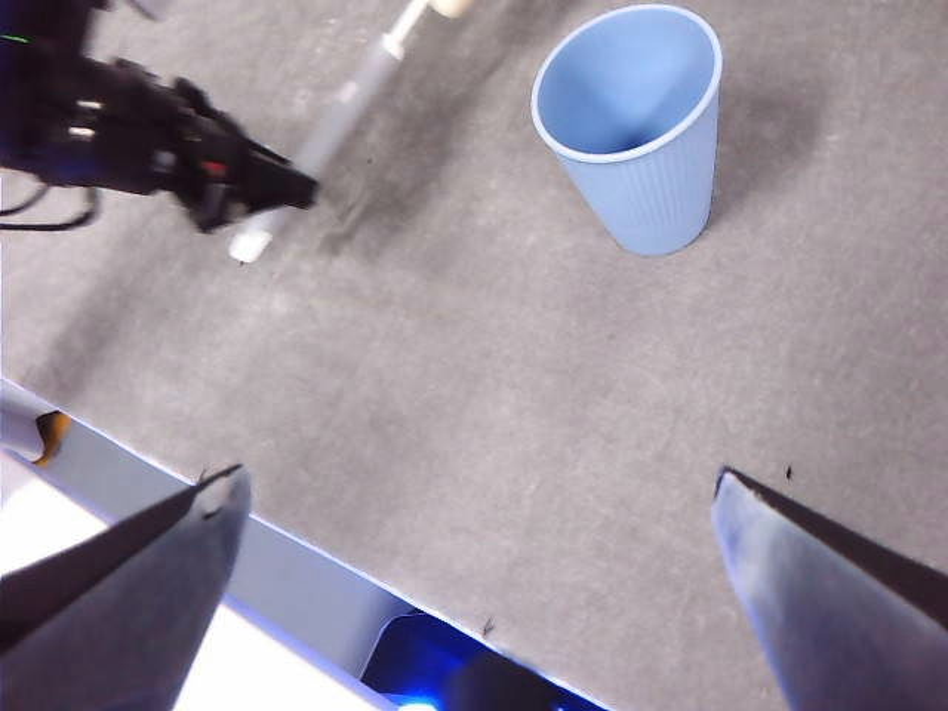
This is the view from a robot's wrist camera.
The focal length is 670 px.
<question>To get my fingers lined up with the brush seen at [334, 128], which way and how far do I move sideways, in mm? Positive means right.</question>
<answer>-114</answer>
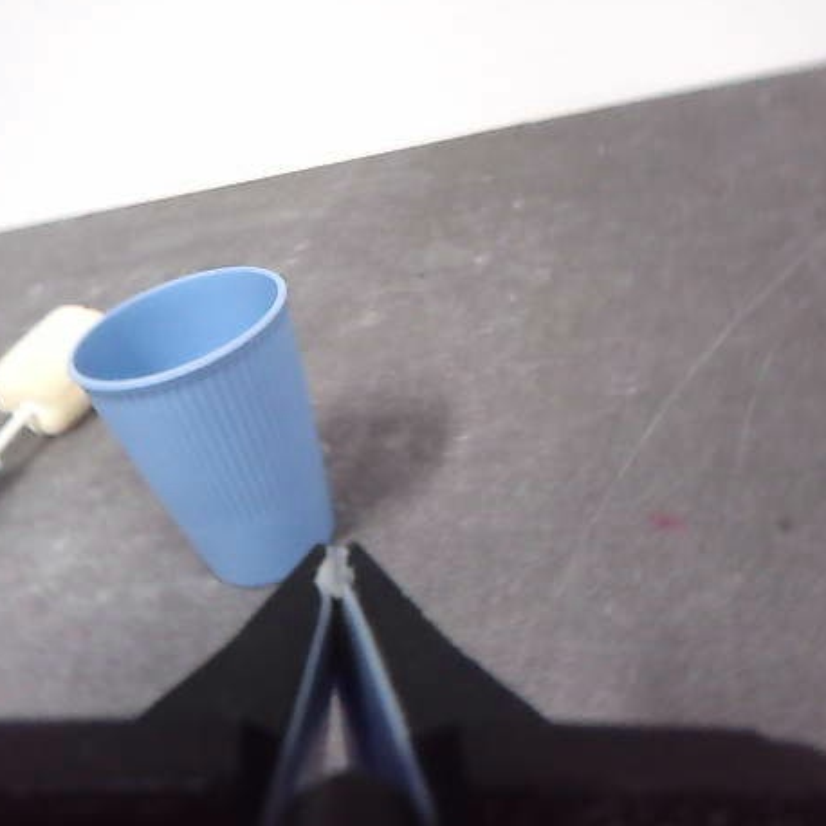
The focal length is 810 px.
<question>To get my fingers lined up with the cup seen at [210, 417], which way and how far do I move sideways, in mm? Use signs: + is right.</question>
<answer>-41</answer>
